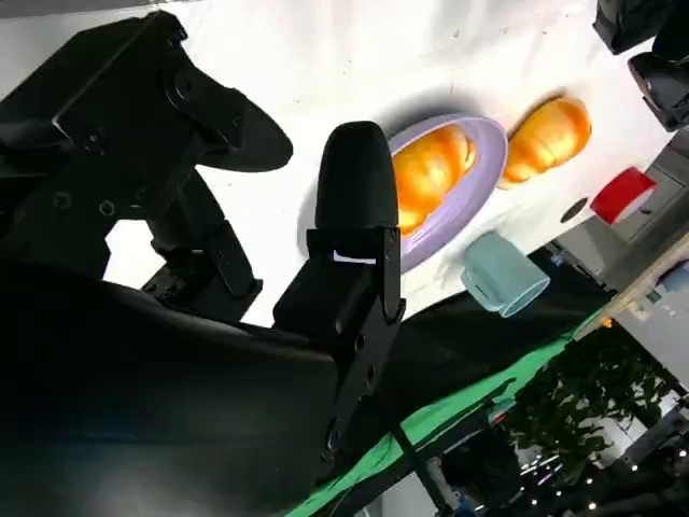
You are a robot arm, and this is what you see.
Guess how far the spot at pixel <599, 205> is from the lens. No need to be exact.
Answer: approx. 708 millimeters
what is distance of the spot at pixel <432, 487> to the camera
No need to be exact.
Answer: approx. 834 millimeters
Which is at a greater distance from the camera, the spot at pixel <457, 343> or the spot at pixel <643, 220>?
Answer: the spot at pixel <643, 220>
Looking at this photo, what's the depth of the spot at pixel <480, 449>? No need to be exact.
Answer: approx. 3426 millimeters
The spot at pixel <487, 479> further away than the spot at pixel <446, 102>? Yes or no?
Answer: yes
